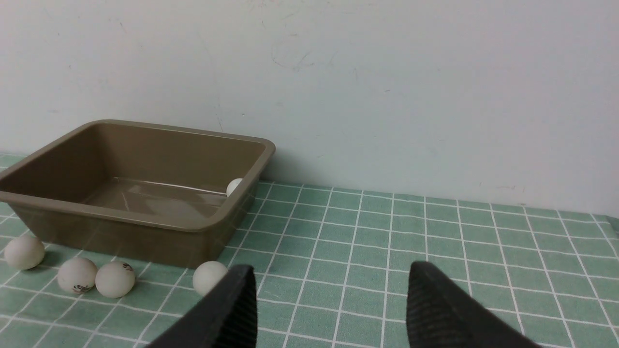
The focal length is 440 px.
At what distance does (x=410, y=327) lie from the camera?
115 millimetres

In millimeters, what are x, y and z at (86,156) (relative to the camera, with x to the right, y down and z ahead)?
(-353, -39, 670)

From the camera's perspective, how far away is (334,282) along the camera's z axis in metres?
0.519

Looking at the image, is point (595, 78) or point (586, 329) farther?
point (595, 78)

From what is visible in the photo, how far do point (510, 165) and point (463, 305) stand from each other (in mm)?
597

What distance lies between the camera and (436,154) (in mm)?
644

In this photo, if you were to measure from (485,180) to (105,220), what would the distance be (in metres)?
0.514

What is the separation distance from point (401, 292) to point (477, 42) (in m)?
0.324

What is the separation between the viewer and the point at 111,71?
0.669m

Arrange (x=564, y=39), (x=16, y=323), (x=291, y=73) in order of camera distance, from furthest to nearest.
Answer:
(x=291, y=73)
(x=564, y=39)
(x=16, y=323)

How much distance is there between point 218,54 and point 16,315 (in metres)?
0.402

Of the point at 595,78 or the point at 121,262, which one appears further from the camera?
the point at 595,78

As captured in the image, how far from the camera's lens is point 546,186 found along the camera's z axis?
64.1 cm

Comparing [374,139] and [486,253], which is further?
[374,139]

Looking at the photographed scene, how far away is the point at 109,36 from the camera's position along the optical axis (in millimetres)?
640

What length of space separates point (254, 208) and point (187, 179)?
0.418 feet

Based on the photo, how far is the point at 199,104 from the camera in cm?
67.1

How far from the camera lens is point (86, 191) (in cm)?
67.4

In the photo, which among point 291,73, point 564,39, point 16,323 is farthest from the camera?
point 291,73

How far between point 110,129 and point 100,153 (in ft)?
0.150

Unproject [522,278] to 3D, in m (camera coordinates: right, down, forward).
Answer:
(0.243, 0.116, 0.528)

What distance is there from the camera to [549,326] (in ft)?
1.529

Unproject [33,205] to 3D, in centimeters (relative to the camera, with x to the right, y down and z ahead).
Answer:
(-31.8, 2.6, 49.1)
